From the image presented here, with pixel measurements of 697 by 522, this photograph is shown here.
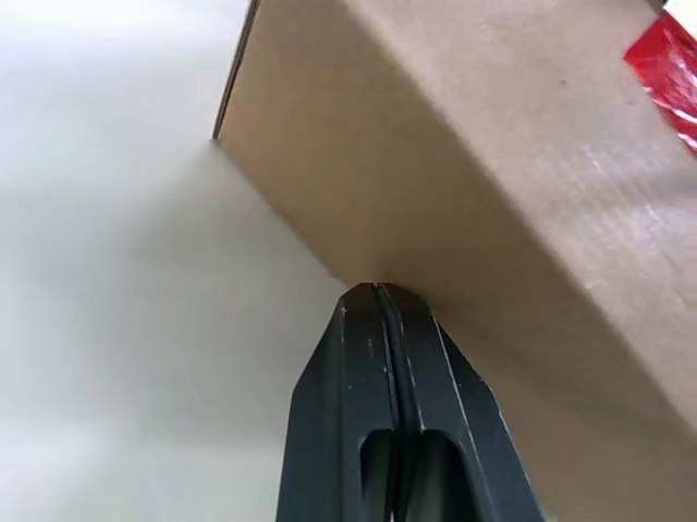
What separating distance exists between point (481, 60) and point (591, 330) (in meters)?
0.046

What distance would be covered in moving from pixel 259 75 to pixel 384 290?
0.047 meters

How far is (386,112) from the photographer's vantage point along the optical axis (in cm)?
6.6

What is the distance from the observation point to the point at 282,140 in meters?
0.087

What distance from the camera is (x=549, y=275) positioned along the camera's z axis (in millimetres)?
65

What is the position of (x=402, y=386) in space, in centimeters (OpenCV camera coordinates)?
(0.8, 1.8, 6.2)

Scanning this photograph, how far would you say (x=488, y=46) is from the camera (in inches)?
2.73

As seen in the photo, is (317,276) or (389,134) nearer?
(389,134)

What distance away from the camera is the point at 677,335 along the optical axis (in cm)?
6.8

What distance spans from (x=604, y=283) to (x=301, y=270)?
0.220ft

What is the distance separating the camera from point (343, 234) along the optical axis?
0.305 ft

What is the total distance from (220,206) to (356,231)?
39mm

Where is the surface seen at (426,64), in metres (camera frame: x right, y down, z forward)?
(0.011, -0.029, 0.062)

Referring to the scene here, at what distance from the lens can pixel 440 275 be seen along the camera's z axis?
79mm

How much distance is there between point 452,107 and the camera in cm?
6.2

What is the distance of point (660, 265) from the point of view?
0.236 feet

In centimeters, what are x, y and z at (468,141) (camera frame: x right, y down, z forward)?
(1.7, -1.7, 6.2)

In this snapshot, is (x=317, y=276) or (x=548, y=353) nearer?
(x=548, y=353)

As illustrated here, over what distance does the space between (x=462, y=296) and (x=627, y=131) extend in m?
0.045

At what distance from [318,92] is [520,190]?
0.036m
